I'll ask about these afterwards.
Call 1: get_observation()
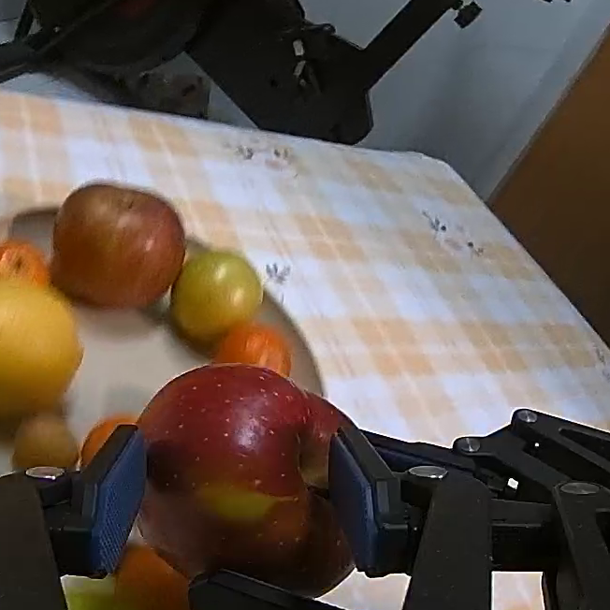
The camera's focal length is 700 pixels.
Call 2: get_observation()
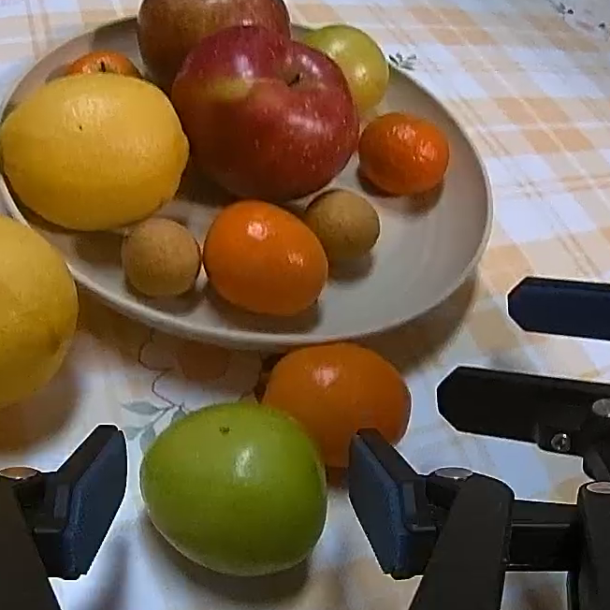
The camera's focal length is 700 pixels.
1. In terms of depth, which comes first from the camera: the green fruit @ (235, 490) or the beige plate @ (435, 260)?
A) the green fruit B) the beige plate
A) the green fruit
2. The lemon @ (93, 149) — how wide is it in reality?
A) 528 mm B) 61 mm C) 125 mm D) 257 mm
B) 61 mm
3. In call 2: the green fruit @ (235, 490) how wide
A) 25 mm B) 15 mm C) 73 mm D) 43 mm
D) 43 mm
